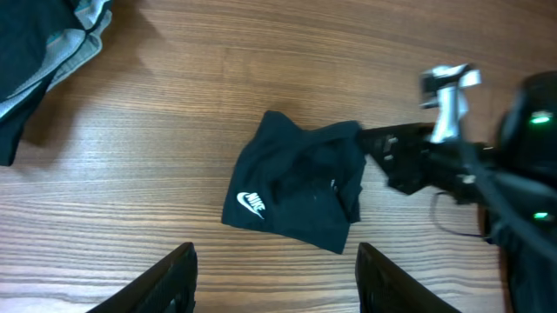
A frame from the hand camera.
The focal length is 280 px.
Estimate depth: the surface at (50, 143). (Unit: cm)
34.0

Does the gap between the lens and the surface at (94, 103) exceed 30 centimeters? Reply YES or NO.
YES.

How far is the surface at (63, 54) from me, looking through this camera, in cm?
28.7

